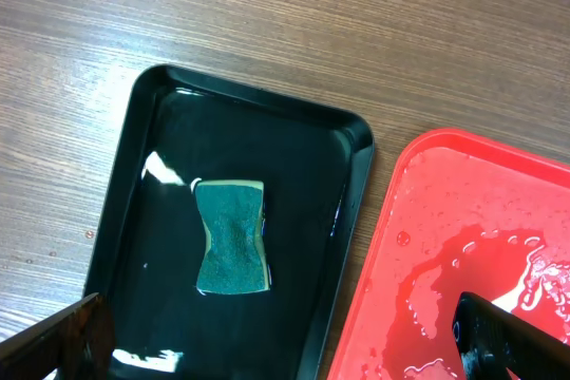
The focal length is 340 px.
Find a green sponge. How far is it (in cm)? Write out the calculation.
Position in the image: (233, 270)
Edge pixels: (230, 181), (233, 294)
Size in pixels = sqrt((233 - 230)^2 + (294 - 181)^2) = 113 px
True size ≈ 8.9 cm
Depth = focal length * true size / size in pixels = 340 * 8.9 / 113 = 26.8 cm
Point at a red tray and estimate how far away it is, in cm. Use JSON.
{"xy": [498, 228], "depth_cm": 30.6}
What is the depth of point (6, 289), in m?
0.289
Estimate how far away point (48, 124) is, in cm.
29.0
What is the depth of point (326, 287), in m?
0.296
